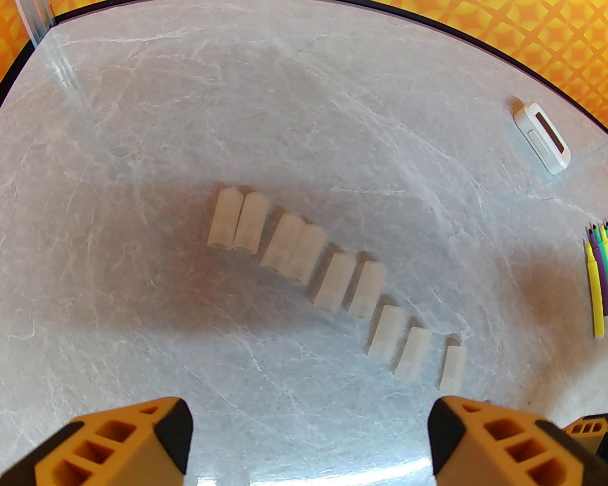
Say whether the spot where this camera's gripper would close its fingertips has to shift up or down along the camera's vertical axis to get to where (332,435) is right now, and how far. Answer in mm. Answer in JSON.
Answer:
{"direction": "down", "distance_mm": 70}

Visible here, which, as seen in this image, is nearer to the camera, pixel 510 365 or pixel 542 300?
pixel 510 365

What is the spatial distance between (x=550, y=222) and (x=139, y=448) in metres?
0.379

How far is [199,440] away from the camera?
0.541 feet

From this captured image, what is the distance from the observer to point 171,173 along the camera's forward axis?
20.0 centimetres

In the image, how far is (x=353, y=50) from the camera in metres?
0.261

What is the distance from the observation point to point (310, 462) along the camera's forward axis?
17.4 cm

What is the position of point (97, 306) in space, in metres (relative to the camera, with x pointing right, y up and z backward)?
(-0.132, -0.033, -0.171)

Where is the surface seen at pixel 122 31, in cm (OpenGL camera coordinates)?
(-19.2, 23.8, -22.5)

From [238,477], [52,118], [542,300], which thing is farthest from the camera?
[542,300]

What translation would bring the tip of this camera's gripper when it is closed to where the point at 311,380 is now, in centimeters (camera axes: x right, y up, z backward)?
(1.1, -3.2, -9.5)

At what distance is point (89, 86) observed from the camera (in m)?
0.204

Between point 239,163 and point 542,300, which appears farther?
point 542,300

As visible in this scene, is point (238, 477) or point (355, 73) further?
point (355, 73)

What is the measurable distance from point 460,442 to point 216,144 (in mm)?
221

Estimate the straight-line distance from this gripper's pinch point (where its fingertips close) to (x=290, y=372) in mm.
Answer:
97

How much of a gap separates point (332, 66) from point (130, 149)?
0.610 feet

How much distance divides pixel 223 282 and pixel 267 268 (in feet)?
0.093

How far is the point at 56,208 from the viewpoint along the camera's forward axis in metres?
0.178

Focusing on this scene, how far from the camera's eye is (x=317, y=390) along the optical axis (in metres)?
0.186

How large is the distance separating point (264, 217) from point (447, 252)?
13.8cm

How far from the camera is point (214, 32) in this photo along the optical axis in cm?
23.9

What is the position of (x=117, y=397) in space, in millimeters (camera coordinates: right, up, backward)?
(-118, -90, -160)

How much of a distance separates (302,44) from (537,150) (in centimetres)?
29.0

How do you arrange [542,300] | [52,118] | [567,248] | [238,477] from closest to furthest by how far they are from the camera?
[238,477] → [52,118] → [542,300] → [567,248]

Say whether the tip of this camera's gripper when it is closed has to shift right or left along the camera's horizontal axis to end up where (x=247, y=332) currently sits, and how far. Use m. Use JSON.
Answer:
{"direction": "left", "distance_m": 0.028}

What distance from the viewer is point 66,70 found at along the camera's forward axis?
0.668ft
